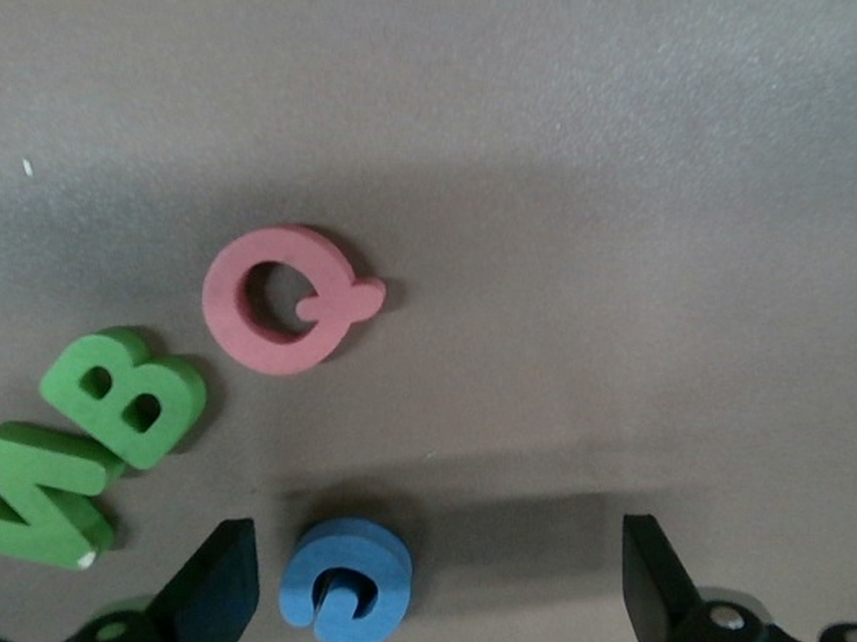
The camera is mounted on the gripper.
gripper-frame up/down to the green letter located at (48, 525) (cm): up by 0.8
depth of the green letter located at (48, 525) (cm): 14.8
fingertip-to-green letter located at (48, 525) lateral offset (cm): left by 9.2
